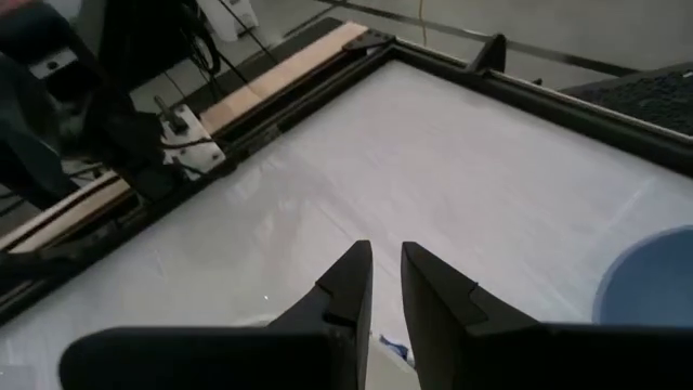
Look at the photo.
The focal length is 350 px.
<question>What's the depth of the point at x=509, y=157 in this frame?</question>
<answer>Maybe 390 mm.</answer>
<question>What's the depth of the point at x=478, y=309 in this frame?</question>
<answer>Maybe 63 mm.</answer>
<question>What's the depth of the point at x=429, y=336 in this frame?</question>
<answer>Maybe 75 mm.</answer>
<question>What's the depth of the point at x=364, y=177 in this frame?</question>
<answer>Maybe 420 mm.</answer>
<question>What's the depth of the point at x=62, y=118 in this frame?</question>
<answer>Maybe 285 mm.</answer>
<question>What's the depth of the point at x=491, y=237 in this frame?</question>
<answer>Maybe 334 mm.</answer>
